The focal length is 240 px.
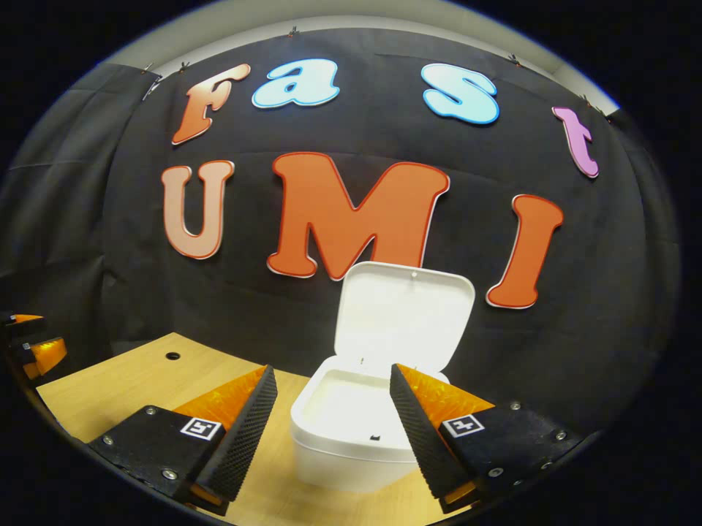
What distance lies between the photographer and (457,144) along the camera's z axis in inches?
14.05

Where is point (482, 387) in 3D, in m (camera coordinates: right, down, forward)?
(0.378, 0.384, 0.490)

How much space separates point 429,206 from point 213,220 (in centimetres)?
45.0

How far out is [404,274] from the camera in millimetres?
276

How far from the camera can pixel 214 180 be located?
429 millimetres

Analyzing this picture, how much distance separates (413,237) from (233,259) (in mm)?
376

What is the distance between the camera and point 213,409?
7.5 centimetres

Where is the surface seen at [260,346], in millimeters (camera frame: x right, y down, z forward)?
(-232, 248, 543)

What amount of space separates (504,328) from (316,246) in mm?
465

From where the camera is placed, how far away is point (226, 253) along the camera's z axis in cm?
47.0

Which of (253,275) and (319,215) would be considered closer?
(319,215)

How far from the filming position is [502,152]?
346 mm

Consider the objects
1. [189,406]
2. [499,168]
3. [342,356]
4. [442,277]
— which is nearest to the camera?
[189,406]

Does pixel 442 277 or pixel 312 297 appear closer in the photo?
pixel 442 277

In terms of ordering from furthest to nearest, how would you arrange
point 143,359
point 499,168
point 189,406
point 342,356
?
point 143,359
point 499,168
point 342,356
point 189,406

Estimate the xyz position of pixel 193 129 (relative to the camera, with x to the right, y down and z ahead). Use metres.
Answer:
(-0.400, -0.410, 0.415)

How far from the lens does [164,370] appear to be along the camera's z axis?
0.426 m

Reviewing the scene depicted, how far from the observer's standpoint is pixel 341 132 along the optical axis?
1.238 feet

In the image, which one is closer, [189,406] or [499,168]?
[189,406]

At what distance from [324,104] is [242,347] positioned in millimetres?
700

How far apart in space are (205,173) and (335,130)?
0.311 meters

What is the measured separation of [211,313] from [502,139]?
0.838 m

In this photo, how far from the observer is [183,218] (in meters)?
0.471
